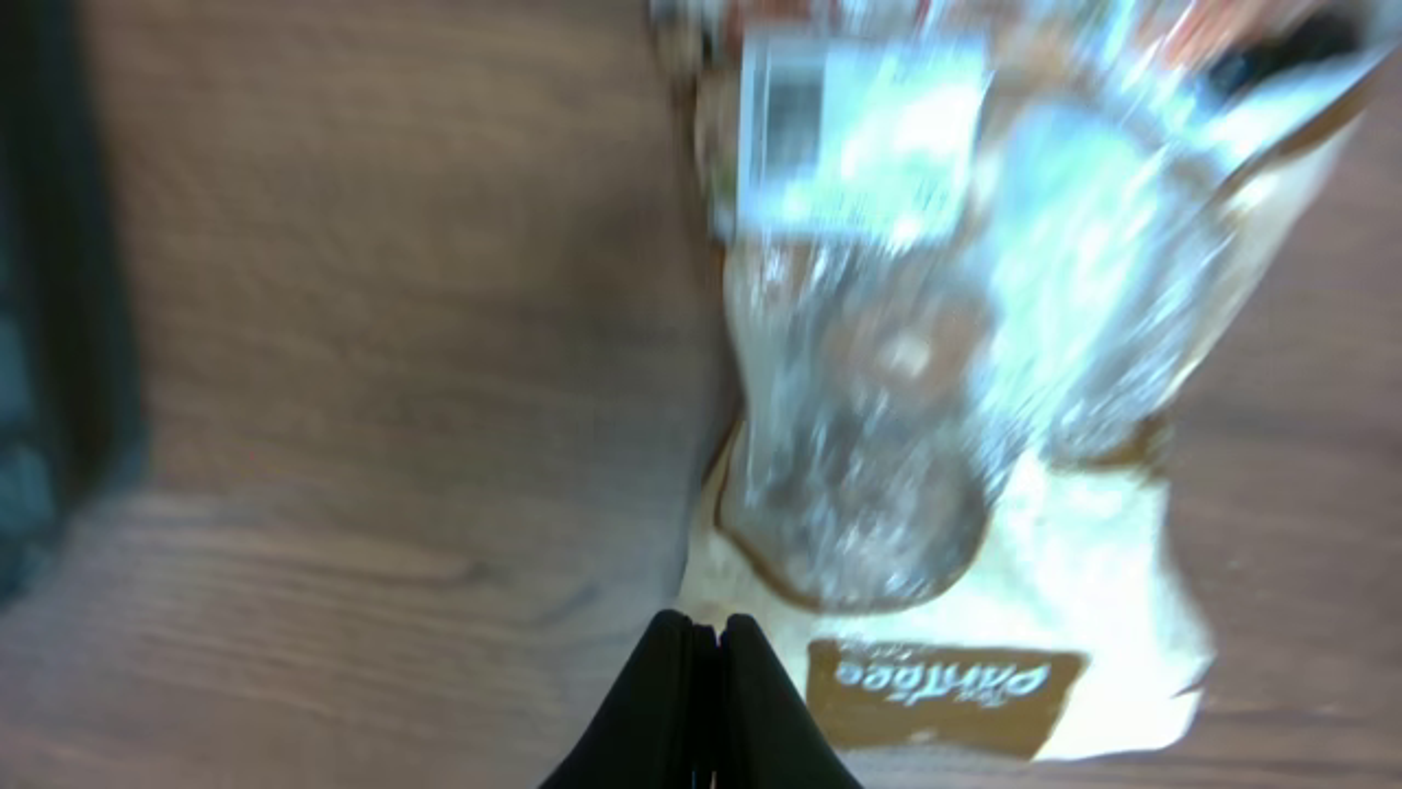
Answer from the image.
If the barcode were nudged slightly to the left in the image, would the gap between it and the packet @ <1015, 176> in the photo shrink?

No.

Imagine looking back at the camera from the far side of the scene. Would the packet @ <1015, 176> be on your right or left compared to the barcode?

Left.

